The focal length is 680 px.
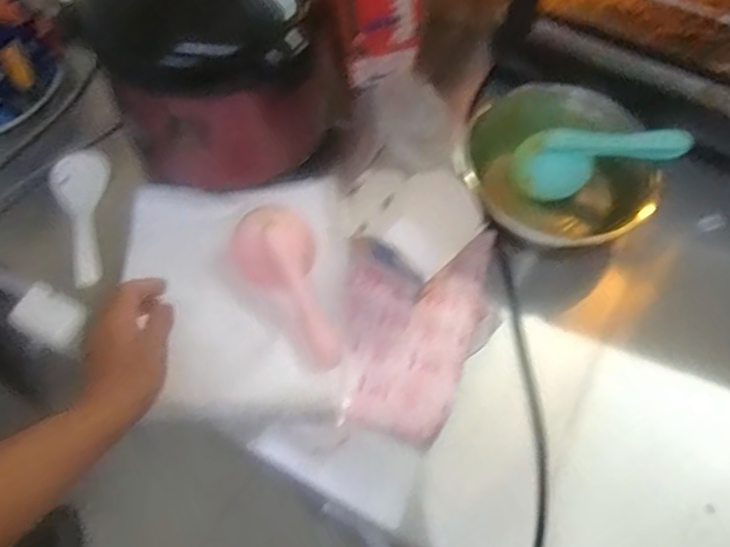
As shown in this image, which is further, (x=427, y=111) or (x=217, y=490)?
(x=217, y=490)

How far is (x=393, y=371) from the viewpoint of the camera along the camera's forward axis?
2.468 feet

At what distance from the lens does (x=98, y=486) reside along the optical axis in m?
1.452

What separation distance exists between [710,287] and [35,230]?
38.61 inches

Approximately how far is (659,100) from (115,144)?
2.293ft

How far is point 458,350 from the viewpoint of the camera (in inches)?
30.23

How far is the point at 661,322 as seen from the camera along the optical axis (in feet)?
3.725

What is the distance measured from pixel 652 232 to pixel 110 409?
0.804 meters

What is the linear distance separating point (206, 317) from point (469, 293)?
0.302 m

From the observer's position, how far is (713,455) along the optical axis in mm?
749

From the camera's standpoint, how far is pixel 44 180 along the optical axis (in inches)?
33.65

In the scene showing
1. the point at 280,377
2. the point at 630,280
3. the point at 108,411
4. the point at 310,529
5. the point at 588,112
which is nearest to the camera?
the point at 108,411

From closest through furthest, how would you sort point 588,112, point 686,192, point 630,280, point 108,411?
point 108,411, point 588,112, point 686,192, point 630,280

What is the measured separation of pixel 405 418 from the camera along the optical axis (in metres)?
0.723

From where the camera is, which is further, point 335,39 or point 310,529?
point 310,529

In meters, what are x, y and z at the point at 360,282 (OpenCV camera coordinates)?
(-0.005, 0.010, 0.802)

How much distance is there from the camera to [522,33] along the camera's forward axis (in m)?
0.855

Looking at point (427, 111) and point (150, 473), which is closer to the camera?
point (427, 111)

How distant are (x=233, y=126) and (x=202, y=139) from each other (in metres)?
0.044

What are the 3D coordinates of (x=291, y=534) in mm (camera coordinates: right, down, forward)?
(-158, 555, 1455)

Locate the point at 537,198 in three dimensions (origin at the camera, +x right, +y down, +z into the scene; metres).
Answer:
(0.219, -0.095, 0.864)

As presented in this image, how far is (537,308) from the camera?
0.933 meters

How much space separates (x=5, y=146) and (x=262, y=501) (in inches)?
36.63
